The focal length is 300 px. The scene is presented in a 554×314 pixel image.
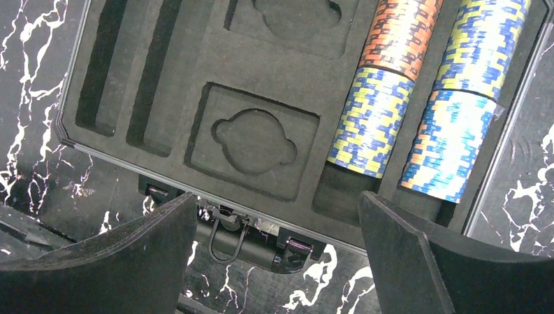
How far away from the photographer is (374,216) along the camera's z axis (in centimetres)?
12.2

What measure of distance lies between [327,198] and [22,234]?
340 mm

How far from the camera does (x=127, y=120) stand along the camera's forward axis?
24.2 cm

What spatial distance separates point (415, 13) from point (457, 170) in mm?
101

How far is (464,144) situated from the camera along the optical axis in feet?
0.60

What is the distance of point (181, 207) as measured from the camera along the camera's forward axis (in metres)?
0.12

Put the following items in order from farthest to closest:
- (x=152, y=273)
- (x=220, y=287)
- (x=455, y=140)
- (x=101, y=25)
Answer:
(x=220, y=287) → (x=101, y=25) → (x=455, y=140) → (x=152, y=273)

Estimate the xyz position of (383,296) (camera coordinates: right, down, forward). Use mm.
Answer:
(40, 52, 112)

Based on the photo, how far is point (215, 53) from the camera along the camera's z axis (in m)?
0.23

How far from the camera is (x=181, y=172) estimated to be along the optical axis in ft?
0.77

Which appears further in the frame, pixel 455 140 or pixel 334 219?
pixel 334 219

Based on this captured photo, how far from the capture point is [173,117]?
0.843 feet

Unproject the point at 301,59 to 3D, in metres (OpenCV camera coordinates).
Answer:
(0.017, -0.069, 0.214)

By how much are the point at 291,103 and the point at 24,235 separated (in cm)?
33.6

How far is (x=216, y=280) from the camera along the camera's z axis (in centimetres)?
29.0

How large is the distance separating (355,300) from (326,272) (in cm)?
3.5

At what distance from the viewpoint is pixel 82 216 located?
12.44 inches

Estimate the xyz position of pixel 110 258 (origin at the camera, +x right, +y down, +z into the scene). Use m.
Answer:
(-0.040, 0.024, 0.073)

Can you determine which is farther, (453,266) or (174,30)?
(174,30)

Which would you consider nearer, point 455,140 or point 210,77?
point 455,140

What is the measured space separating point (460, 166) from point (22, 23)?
0.43 meters

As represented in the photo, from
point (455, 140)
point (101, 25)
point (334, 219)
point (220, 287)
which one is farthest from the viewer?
point (220, 287)

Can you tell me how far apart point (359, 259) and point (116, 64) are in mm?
273
